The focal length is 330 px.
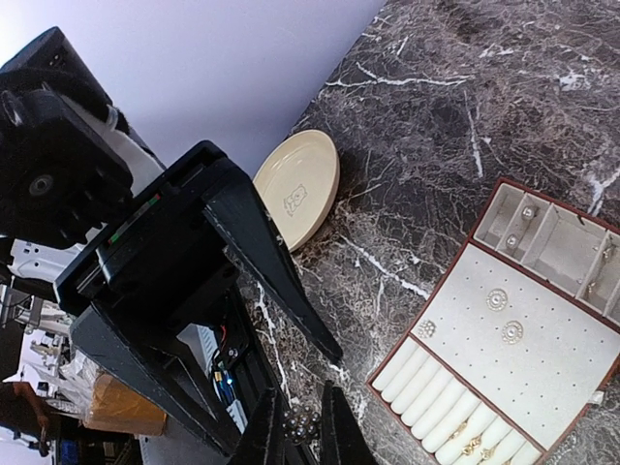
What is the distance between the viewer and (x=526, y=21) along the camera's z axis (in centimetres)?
27.2

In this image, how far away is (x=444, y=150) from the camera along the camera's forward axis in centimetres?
31.8

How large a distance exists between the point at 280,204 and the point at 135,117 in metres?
0.29

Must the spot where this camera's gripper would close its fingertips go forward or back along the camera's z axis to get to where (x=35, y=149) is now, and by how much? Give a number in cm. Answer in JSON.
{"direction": "back", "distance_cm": 3.8}

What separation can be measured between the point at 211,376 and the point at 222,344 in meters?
0.07

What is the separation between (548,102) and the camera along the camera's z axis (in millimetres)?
237

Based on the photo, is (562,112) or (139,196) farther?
(562,112)

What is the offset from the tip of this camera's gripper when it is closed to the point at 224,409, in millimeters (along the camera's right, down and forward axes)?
(-31, 20, 26)

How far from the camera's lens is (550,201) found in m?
0.20

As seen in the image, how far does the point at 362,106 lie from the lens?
1.462ft

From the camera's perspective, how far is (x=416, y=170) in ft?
1.11

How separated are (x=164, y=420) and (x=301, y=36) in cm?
76.5

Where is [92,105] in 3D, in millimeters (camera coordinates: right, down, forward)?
(-66, -41, 86)

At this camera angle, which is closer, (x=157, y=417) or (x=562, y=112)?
(x=562, y=112)

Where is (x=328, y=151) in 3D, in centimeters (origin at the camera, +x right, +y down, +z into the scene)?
(3.7, -10.7, 42.9)

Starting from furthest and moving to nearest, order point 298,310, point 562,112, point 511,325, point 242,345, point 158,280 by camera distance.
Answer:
1. point 242,345
2. point 562,112
3. point 511,325
4. point 158,280
5. point 298,310

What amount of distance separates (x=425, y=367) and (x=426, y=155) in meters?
0.22

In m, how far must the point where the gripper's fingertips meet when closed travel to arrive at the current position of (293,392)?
0.29

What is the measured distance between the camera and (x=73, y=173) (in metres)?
0.07

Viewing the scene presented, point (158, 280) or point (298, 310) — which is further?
point (158, 280)

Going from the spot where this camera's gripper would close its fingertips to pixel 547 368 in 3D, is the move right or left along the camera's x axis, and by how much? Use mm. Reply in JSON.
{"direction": "right", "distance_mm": 163}

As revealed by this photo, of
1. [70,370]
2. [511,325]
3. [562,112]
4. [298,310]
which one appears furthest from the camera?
[70,370]

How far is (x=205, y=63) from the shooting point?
1.615 ft

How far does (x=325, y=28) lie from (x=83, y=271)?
23.27 inches

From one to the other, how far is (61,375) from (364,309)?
2.052 feet

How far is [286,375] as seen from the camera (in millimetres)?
370

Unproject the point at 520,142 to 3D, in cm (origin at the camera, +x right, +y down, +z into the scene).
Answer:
(20.3, -8.3, 25.3)
